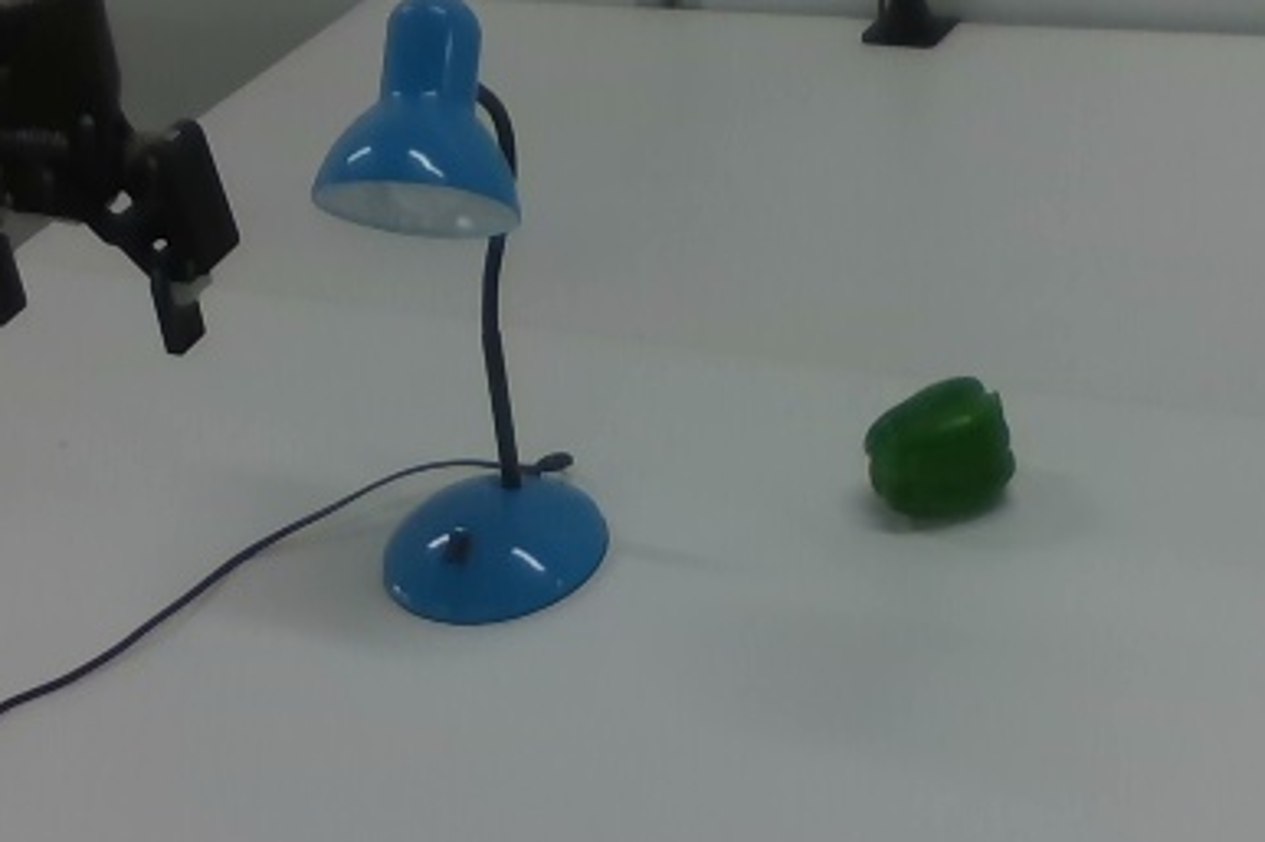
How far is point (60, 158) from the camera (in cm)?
81.3
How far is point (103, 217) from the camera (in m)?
0.816
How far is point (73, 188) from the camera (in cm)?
81.2
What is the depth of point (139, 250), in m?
0.826
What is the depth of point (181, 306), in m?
0.843
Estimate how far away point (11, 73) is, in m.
0.770
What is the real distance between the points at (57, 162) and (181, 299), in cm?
7.5
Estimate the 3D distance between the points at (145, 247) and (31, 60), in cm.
9.1
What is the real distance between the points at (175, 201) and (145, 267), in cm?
4.0
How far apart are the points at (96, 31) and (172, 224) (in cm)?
8.1
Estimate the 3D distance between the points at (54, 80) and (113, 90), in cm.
3.2
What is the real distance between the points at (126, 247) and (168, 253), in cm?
1.7
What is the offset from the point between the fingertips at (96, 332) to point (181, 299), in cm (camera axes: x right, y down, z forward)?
4.7, -1.2, -3.9
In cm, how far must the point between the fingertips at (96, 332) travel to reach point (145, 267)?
6.7
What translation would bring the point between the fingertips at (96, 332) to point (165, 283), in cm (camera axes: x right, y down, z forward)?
4.3, -1.8, -4.9
